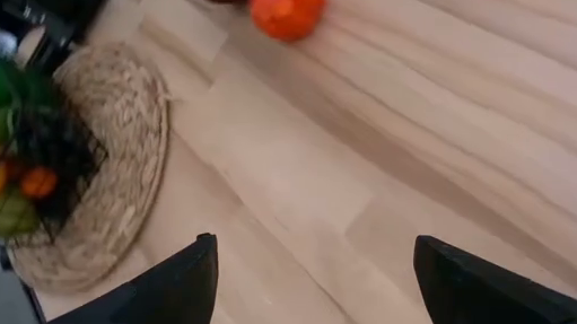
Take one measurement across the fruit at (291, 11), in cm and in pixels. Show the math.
Physical span: about 7.1 cm
Opposite edges: (251, 11), (322, 11)
Apparent span = 322 - 251 = 71 px
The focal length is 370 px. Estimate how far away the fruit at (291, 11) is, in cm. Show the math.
Depth = focal length * physical span / apparent span = 370 * 7.1 / 71 = 37.0 cm
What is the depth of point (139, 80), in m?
0.494
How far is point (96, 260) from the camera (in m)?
0.465
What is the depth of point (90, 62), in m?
0.566
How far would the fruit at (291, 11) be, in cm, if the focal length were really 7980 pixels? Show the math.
Depth = focal length * physical span / apparent span = 7980 * 7.1 / 71 = 798.0 cm
